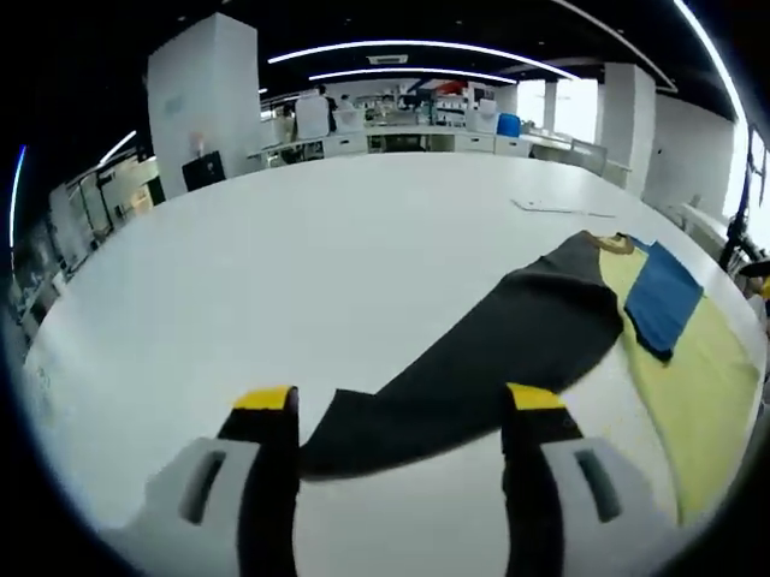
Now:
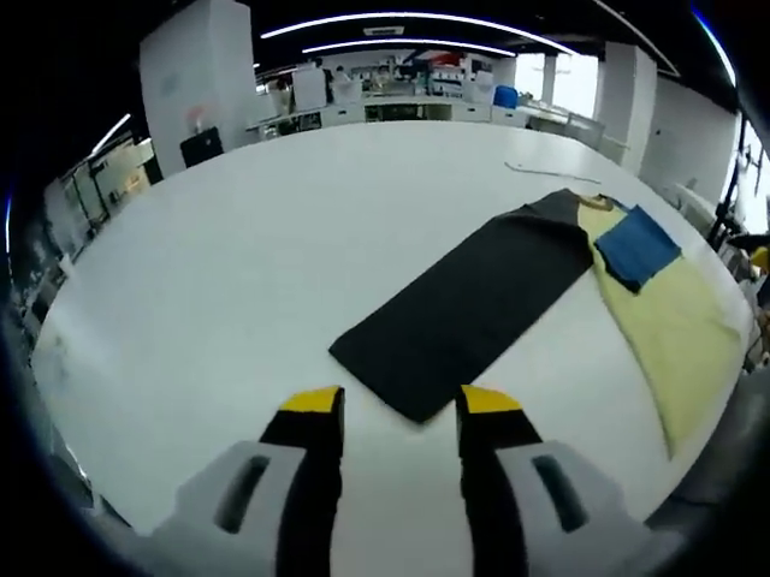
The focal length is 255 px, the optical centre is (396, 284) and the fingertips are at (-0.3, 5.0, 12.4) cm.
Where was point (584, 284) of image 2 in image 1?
[611, 356]
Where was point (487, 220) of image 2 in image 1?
[503, 277]
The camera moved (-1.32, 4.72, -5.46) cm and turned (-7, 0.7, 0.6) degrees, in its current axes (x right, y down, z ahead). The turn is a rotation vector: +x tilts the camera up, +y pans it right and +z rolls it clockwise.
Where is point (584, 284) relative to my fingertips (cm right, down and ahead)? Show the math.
Match in image 1: (611, 356)
Lens distortion: too large to triangulate
Depth: about 22.0 cm
Right of the camera: about 20.2 cm
Down from the camera: about 0.0 cm
From the fingertips = (right, down, depth) - fingertips = (20.2, 0.0, 22.0) - (-0.3, 5.0, 12.4) = (20.5, -5.0, 9.6) cm
Between the fingers? no
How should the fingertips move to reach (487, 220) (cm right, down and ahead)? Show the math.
Match in image 1: (503, 277)
Lens distortion: too large to triangulate
Depth: about 30.5 cm
Right of the camera: about 11.7 cm
Down from the camera: about -8.2 cm
From the fingertips = (right, down, depth) - fingertips = (11.7, -8.2, 30.5) - (-0.3, 5.0, 12.4) = (12.0, -13.2, 18.1) cm
Between the fingers? no
